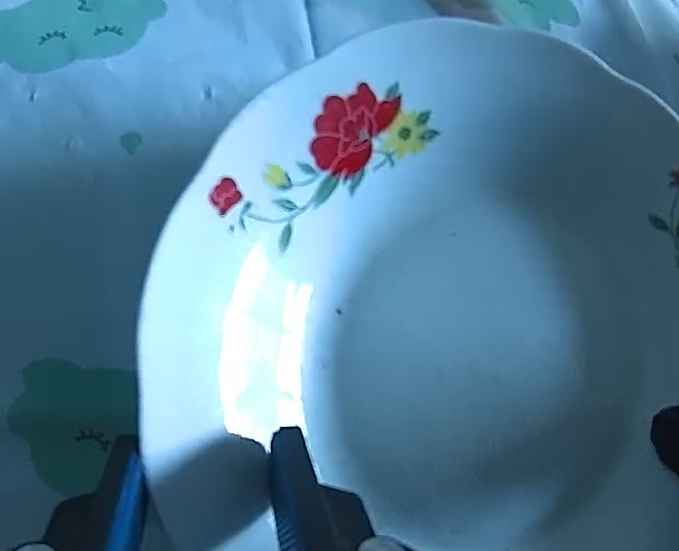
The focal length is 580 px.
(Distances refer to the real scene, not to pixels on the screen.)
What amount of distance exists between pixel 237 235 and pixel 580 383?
0.108 m

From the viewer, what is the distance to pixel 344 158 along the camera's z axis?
0.140 m

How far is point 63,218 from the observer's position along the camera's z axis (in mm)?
163

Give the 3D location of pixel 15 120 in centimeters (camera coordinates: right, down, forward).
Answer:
(-10.8, -5.5, 16.8)

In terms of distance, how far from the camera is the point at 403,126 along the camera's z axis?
0.144m

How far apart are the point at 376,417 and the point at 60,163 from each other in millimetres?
126

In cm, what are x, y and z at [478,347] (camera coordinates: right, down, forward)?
(3.9, 1.9, 15.5)

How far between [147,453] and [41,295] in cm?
8.0

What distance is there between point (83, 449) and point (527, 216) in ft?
0.479

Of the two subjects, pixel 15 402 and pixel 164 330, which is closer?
pixel 164 330

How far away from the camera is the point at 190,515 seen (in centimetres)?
10.4

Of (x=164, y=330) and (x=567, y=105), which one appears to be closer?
(x=164, y=330)

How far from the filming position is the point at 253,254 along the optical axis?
0.131 metres

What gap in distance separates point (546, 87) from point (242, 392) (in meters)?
0.115

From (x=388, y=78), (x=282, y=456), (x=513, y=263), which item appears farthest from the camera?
(x=513, y=263)

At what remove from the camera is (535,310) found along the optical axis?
159 mm

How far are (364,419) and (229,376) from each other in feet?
0.133

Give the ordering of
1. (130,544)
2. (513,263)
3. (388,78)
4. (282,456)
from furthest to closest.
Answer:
(513,263)
(388,78)
(282,456)
(130,544)

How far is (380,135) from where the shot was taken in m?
0.143

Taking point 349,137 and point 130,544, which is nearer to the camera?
point 130,544

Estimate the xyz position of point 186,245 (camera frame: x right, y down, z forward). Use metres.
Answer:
(-0.032, -0.007, 0.119)

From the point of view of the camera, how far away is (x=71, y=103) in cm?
17.4

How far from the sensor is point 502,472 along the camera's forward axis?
0.493ft
